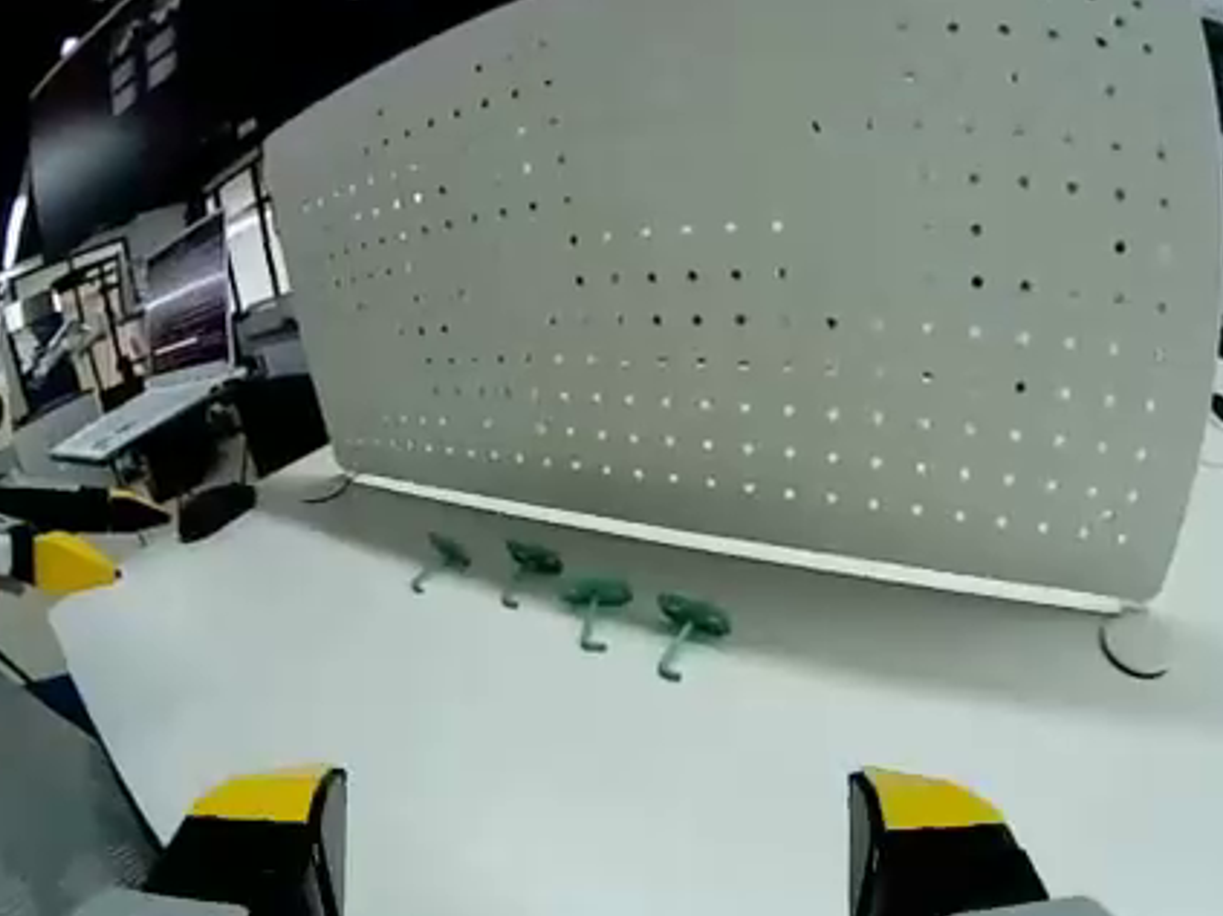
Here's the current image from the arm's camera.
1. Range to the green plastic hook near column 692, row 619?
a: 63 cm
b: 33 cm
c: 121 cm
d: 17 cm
b: 33 cm
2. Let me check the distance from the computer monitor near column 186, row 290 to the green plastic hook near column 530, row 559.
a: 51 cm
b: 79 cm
b: 79 cm
